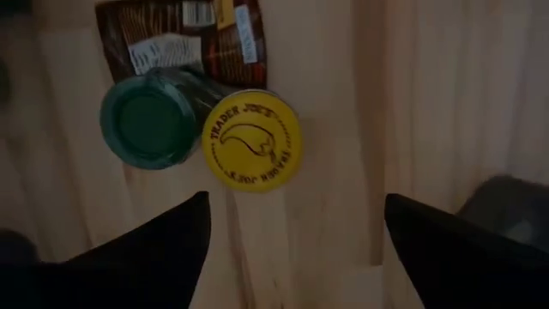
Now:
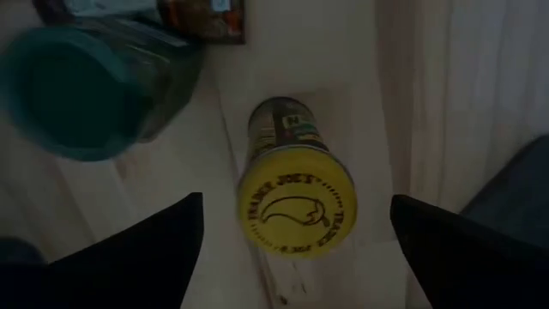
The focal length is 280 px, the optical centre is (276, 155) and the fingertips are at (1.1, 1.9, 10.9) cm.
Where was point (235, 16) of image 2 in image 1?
[260, 67]
